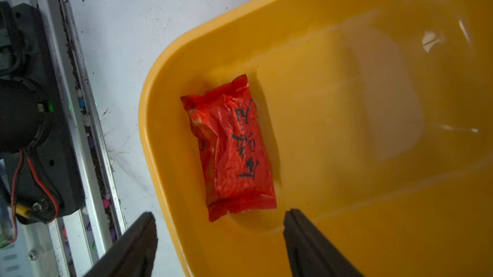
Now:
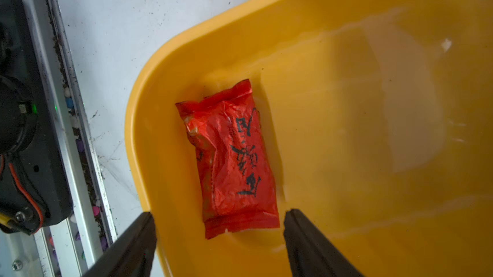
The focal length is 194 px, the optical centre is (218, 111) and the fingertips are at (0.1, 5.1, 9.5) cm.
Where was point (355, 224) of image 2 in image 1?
[345, 203]
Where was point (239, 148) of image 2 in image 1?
[238, 136]
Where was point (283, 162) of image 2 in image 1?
[279, 150]
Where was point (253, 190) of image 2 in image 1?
[252, 173]
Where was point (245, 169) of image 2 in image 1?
[244, 153]
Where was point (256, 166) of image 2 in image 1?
[254, 151]
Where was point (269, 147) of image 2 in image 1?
[266, 136]
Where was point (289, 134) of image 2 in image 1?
[285, 124]
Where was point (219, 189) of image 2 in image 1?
[221, 173]
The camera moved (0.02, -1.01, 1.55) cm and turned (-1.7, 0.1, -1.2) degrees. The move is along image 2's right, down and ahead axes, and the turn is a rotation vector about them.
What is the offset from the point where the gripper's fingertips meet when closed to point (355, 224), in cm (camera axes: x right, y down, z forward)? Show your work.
In image 1: (345, 203)
Lens distortion: small
With the camera's turn undone = (345, 203) rotated by (1.7, -0.1, 1.2) degrees = (341, 199)
Parallax in y = 199 - 224 = -25 px
Pixels from centre = 199 - 111 = 88 px
Depth = (focal length · move down - pixels from centre · move ahead) / parallax = (194 · (-1.01) - 88 · 1.55) / (-25) = (-195.94 - 136.4) / (-25) = -332.34 / (-25) = 13.3 cm
Right of the camera ≈ 9.4 cm
Down from the camera ≈ 7.3 cm
From the fingertips = (right, down, depth) - fingertips = (9.4, 7.3, 13.3) - (0.1, 5.1, 9.5) = (9.3, 2.2, 3.8) cm
Would the fingertips close on that exact spot? no
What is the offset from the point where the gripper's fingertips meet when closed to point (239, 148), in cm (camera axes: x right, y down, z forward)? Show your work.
In image 1: (238, 136)
Lens distortion: small
With the camera's turn undone = (238, 136) rotated by (1.7, -0.1, 1.2) degrees = (237, 131)
Parallax in y = 131 - 148 = -17 px
Pixels from centre = 131 - 111 = 20 px
Depth = (focal length · move down - pixels from centre · move ahead) / parallax = (194 · (-1.01) - 20 · 1.55) / (-17) = (-195.94 - 31) / (-17) = -226.94 / (-17) = 13.3 cm
Right of the camera ≈ 1.4 cm
Down from the camera ≈ 2.4 cm
From the fingertips = (right, down, depth) - fingertips = (1.4, 2.4, 13.3) - (0.1, 5.1, 9.5) = (1.3, -2.7, 3.8) cm
Would the fingertips close on that exact spot? no
